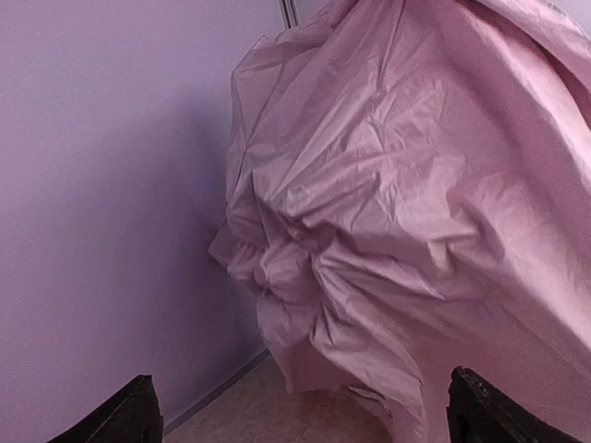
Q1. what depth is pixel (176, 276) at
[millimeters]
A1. 628

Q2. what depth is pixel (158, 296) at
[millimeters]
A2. 598

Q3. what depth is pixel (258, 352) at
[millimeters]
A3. 785

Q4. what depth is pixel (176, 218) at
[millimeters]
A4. 631

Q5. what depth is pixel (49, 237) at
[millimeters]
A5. 448

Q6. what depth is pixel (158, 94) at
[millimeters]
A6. 591

